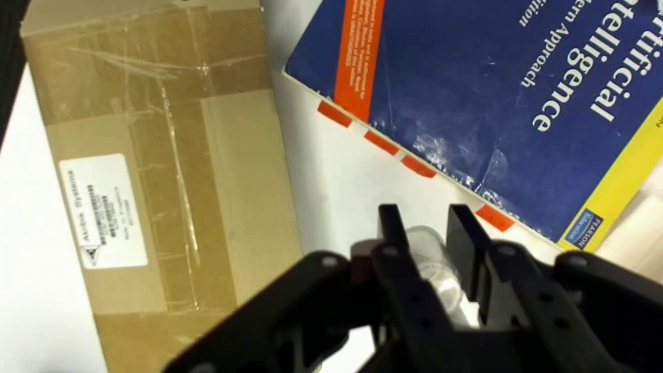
please estimate depth for the cardboard box near (170, 191)
[millimeters]
Answer: 271 mm
Could you estimate how far the blue book near (463, 75) is from the camera in millimeters?
Answer: 272 mm
What is the distance between the camera and the badge near (584, 229) in millimeters?
Answer: 281 mm
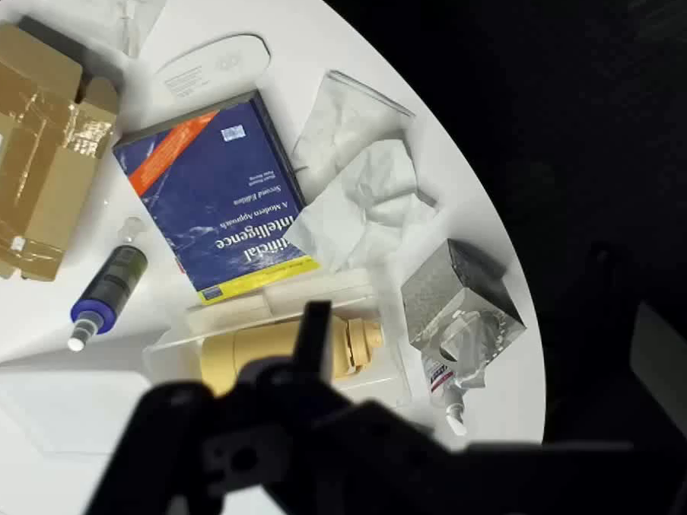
please estimate depth for the yellow bottle near (250, 348)
[millimeters]
Answer: 806 mm
Could you estimate how far the spot at pixel (226, 186) is from the camera in millimeters?
Answer: 720 mm
What is the distance between the camera and the spot at pixel (547, 287) in millimeters?
Answer: 1951 mm
